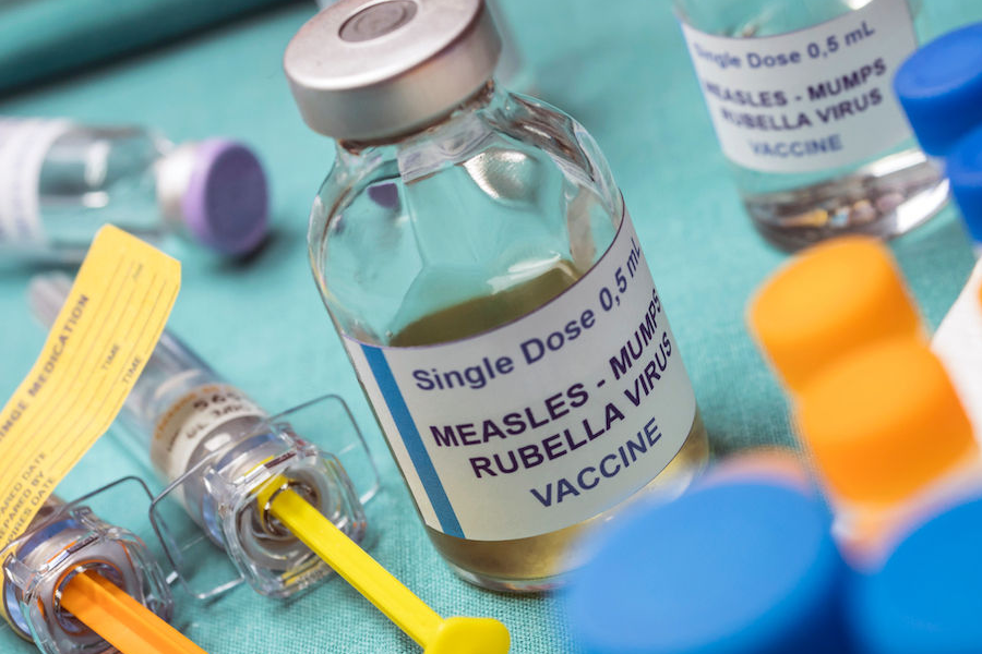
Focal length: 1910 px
width of the orange plastic cap near (884, 421) in scene = 12mm.
range to the orange plastic cap near (884, 421) = 135mm.
range to the plastic syringe near (279, 505) = 204mm.
lens-to-glass vaccine vial near (483, 288) distance = 191mm.
